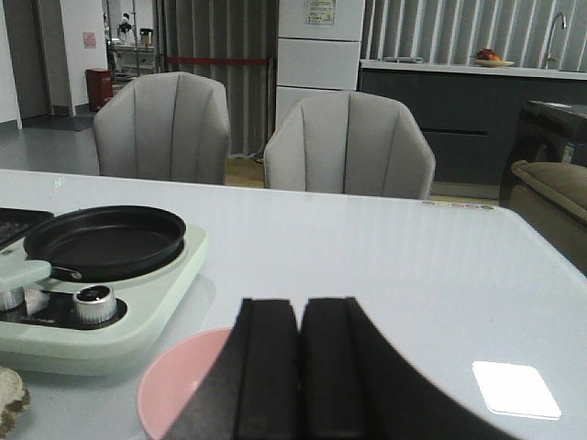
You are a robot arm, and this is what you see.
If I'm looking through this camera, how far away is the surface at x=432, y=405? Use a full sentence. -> From the viewpoint of this photo, the surface at x=432, y=405 is 77 millimeters away.
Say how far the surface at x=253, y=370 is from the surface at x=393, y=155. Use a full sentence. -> The Euclidean distance from the surface at x=253, y=370 to the surface at x=393, y=155 measures 1264 millimeters.
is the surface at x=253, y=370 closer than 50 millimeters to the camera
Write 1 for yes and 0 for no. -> 0
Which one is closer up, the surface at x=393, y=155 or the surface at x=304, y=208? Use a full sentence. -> Of the two, the surface at x=393, y=155 and the surface at x=304, y=208, the one nearest the camera is the surface at x=304, y=208.
